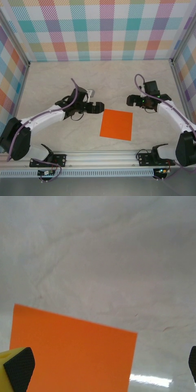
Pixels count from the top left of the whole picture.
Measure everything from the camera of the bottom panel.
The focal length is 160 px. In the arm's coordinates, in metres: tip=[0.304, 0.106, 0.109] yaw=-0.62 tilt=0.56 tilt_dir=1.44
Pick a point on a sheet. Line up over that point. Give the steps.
Sheet: pixel (72, 353)
Going straight down, the gripper lands at: (135, 326)
Gap right in the image ~ -0.085 m
Gap up in the image ~ -0.040 m
Image right, in the arm's axes = (cos(yaw), sin(yaw)) = (cos(-0.62), sin(-0.62)) = (0.814, -0.581)
Image up, in the arm's axes = (-sin(yaw), cos(yaw)) = (0.581, 0.814)
Move = gap right * image right + gap up * image up = -0.085 * (0.814, -0.581) + (-0.040) * (0.581, 0.814) = (-0.092, 0.017) m
Target = tip + move = (0.304, 0.106) + (-0.092, 0.017) = (0.212, 0.123) m
Length of the move = sqrt((-0.092)**2 + 0.017**2) = 0.094 m
Lined up already (within 0.02 m)? 0.094 >= 0.02, so no
